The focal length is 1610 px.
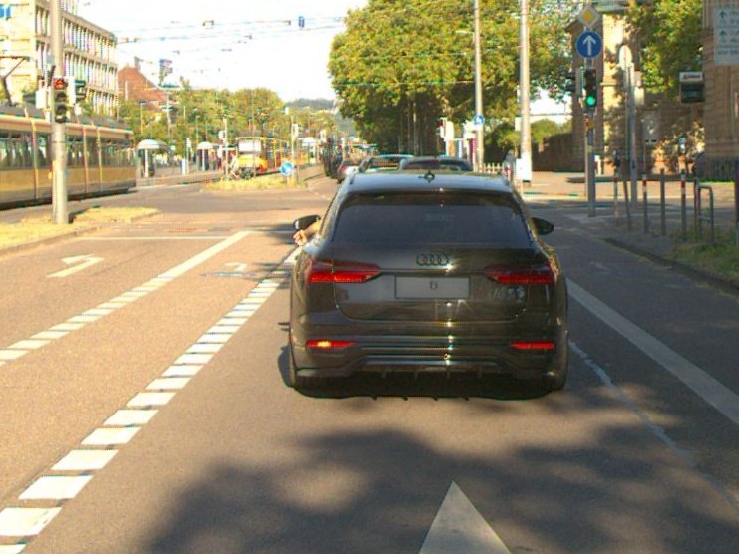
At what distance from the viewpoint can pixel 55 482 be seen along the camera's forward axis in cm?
771

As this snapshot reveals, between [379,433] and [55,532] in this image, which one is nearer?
[55,532]

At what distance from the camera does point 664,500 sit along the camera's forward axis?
291 inches

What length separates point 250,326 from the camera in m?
14.6

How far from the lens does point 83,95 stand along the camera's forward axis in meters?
36.0

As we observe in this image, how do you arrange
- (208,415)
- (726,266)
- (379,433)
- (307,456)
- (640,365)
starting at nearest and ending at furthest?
(307,456) → (379,433) → (208,415) → (640,365) → (726,266)

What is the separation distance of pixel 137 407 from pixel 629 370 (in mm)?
3782

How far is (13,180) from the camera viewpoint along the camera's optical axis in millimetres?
52854

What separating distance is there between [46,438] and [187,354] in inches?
149

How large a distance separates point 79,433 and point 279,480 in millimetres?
1734

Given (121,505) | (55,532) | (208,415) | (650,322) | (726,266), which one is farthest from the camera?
(726,266)

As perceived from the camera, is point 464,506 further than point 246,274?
No

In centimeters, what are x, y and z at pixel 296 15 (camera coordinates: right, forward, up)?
(-224, 4932, 768)

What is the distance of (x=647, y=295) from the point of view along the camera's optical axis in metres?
17.4

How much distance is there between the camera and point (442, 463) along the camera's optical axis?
8251 millimetres

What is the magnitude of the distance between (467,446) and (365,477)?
0.91 meters

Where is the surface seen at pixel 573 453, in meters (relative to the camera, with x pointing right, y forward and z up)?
(1.07, 8.45, -0.88)

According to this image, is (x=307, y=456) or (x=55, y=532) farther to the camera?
(x=307, y=456)

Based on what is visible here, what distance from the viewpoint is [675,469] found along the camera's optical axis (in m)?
7.98

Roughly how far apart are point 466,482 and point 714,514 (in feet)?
4.00

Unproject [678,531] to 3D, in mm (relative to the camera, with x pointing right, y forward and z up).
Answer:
(1273, 6681, -999)

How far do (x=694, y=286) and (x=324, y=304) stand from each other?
31.7 ft

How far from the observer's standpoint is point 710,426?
365 inches
